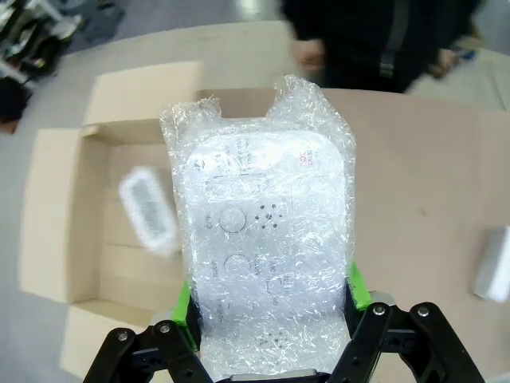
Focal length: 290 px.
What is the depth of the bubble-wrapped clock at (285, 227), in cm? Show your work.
True span ~ 7.4 cm
Endpoints: (182, 245), (353, 216)
Span in pixels = sqrt((353 - 182)**2 + (245 - 216)**2) = 173 px
Distance = focal length * true span / span in pixels = 290 * 7.4 / 173 = 12.4 cm
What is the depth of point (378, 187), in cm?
49.3
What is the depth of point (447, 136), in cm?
48.6
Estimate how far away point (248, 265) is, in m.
0.118
